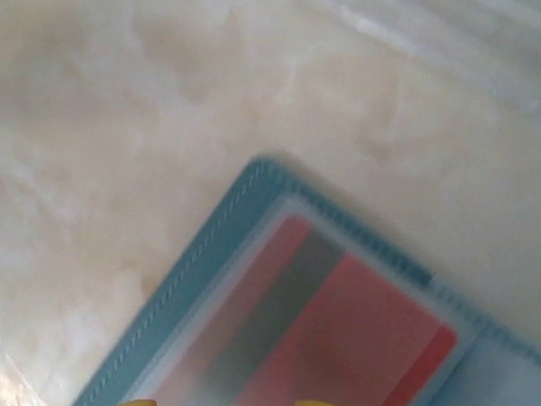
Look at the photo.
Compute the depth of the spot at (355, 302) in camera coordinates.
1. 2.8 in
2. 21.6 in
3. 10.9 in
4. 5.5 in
4
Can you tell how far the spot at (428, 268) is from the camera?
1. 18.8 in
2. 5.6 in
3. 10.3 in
2
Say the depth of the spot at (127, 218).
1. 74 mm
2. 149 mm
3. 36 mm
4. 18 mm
2
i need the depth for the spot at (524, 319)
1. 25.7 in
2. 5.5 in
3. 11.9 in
2
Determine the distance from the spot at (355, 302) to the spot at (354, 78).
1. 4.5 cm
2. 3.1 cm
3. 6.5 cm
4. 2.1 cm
3
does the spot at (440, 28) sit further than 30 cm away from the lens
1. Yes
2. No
2
